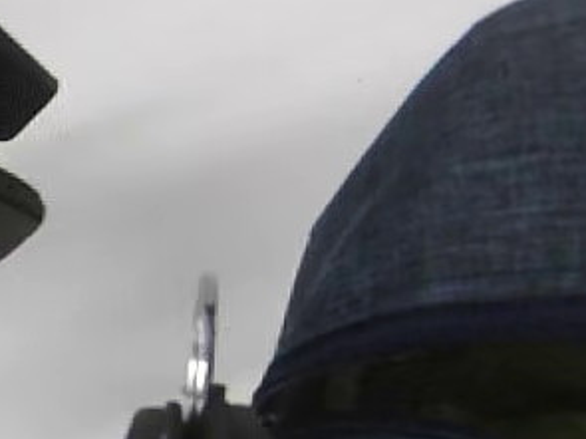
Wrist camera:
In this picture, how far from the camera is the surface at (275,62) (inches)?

Approximately 16 in.

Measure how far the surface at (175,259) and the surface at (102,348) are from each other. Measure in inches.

Approximately 2 in.

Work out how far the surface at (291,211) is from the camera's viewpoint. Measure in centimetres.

Approximately 36 cm.

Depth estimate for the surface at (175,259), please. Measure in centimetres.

Approximately 35 cm.

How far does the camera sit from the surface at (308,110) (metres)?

Approximately 0.40 m.

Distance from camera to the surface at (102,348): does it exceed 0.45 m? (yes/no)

No.

